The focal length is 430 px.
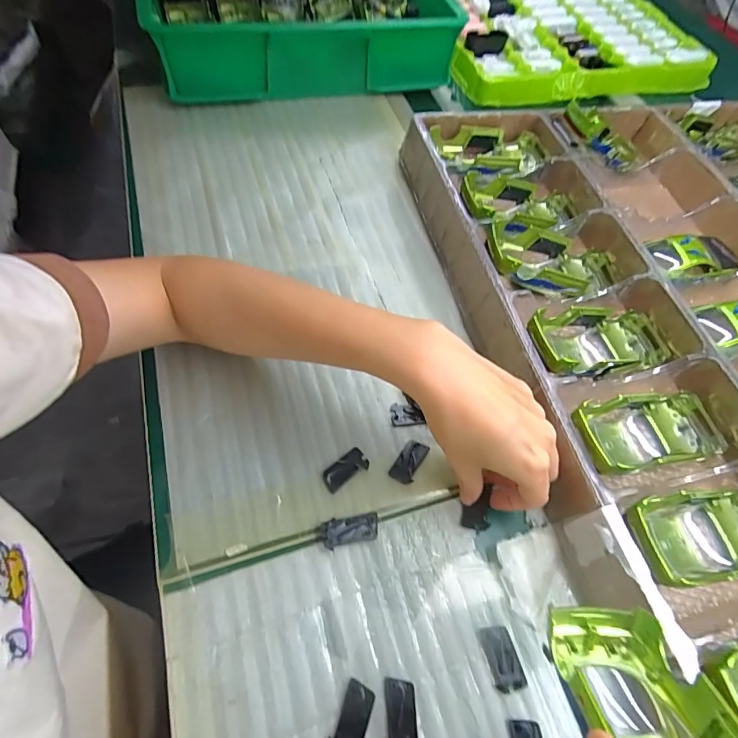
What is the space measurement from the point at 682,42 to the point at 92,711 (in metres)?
1.082

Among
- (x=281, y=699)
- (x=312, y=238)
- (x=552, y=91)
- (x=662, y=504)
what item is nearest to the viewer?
(x=281, y=699)

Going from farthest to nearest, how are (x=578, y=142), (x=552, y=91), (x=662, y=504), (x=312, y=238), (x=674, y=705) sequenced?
(x=552, y=91)
(x=578, y=142)
(x=312, y=238)
(x=662, y=504)
(x=674, y=705)

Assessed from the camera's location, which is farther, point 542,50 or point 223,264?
point 542,50

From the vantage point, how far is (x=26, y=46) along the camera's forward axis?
1.252 metres

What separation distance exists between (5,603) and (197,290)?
0.630 feet

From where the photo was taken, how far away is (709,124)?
54.4 centimetres

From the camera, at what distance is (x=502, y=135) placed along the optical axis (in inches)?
18.92

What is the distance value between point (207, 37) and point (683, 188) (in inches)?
21.14

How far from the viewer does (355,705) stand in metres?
0.243

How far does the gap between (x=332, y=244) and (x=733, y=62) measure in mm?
1758

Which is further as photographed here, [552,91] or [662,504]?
[552,91]

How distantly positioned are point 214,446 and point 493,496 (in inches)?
7.90

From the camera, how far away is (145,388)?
32.1 cm

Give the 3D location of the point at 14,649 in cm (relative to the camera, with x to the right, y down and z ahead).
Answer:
(-16.9, 13.3, 20.7)

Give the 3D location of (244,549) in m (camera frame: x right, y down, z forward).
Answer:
(-0.080, 0.116, 0.281)

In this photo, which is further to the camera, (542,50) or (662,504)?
(542,50)

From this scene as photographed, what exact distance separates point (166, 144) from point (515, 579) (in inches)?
20.60

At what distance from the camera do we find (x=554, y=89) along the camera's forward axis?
0.594 m

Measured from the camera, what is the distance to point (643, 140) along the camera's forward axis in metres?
0.530

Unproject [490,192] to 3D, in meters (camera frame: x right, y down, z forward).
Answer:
(0.121, -0.176, 0.433)

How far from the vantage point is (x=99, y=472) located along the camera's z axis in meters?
1.035

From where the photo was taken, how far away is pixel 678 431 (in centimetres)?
34.4
